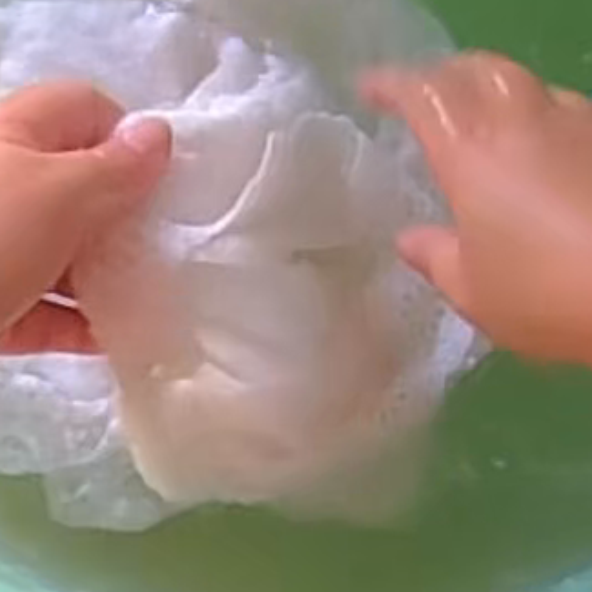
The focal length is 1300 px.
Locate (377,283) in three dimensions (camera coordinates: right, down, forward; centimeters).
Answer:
(3.1, -0.5, 48.6)

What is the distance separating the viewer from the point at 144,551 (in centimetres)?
47.2

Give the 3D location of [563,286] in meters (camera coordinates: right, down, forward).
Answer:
(0.067, -0.002, 0.326)

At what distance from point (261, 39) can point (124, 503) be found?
0.18m

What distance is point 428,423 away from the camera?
483 millimetres

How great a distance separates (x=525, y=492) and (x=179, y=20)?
0.721ft

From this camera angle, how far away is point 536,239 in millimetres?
333

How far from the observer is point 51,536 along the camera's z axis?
467 millimetres

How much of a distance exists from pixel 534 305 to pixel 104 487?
0.662 ft

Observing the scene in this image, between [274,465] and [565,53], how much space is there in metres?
0.20

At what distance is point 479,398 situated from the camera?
480 millimetres

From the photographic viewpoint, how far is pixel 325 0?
19.69 inches

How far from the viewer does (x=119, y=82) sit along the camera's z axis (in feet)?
1.61

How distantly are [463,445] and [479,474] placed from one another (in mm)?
12

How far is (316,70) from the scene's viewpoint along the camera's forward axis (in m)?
0.50

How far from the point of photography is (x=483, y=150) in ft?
1.19

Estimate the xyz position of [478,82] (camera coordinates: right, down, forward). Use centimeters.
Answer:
(5.6, -6.6, 39.9)
